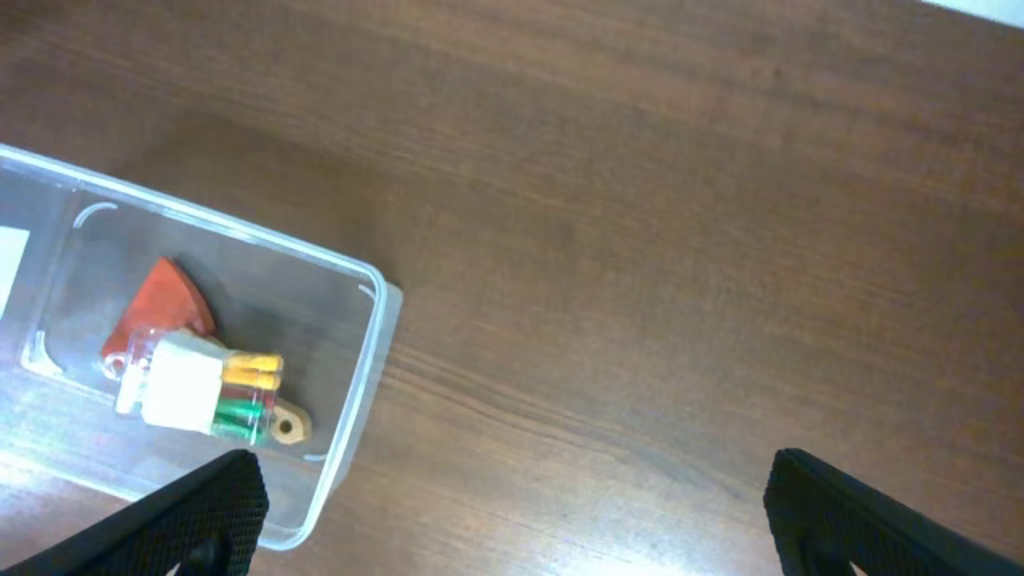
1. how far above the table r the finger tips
12.6 in
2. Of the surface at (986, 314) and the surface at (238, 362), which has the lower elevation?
The surface at (986, 314)
